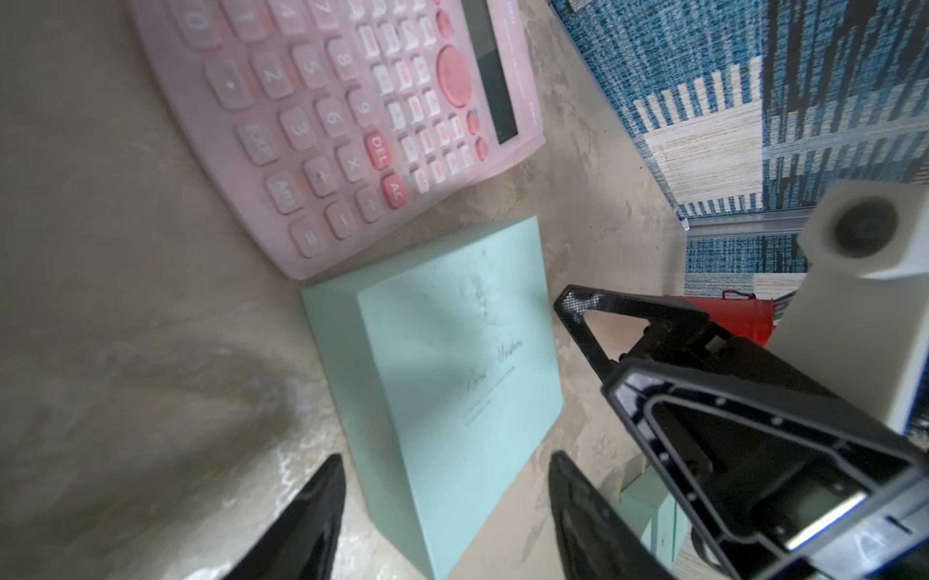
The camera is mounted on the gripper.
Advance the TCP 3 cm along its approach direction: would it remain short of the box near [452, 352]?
no
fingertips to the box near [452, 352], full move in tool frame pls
right: 0.1 cm, up: 2.5 cm, forward: 1.7 cm
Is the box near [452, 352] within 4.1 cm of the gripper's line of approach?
yes
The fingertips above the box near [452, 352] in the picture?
no
